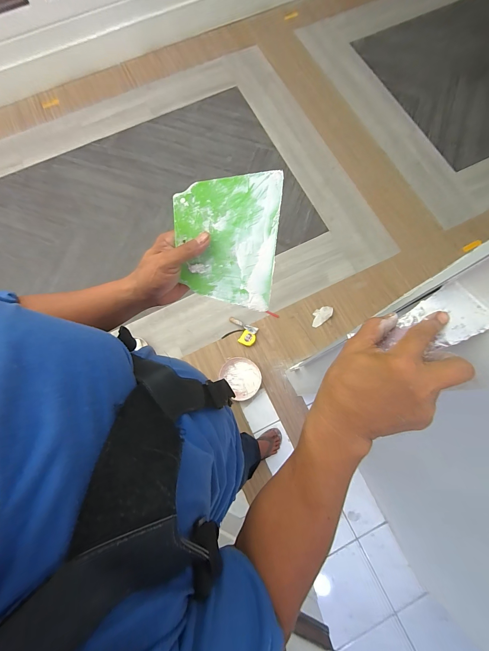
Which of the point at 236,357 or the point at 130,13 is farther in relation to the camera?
the point at 130,13

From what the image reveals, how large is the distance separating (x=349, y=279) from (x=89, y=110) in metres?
1.901

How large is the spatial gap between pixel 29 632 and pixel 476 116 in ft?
8.404

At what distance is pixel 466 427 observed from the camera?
1.269 metres

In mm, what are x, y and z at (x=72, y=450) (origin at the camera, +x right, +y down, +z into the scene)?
(-121, 88, 192)

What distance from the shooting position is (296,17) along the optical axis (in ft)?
6.429

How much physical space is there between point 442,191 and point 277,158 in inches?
38.30

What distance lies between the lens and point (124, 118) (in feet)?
5.588

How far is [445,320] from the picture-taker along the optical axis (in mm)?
262

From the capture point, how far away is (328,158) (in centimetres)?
174.3

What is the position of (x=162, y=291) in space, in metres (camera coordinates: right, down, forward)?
(-0.109, -0.045, 0.362)

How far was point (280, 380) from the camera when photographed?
1381 millimetres

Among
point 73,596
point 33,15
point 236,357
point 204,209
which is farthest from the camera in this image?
point 33,15

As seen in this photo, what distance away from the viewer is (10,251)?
1.494m

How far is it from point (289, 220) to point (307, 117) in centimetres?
81.1

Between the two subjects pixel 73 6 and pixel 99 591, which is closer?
pixel 99 591

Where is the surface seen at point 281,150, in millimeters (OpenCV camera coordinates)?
(224, -1060, 1649)

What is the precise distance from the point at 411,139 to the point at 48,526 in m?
2.336

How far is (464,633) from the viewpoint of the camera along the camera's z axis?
1034mm

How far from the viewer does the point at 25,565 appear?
0.471 ft

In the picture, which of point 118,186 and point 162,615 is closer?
point 162,615

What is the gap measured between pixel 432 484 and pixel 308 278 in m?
1.123

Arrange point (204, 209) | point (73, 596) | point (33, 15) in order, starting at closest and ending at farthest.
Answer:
point (73, 596)
point (204, 209)
point (33, 15)
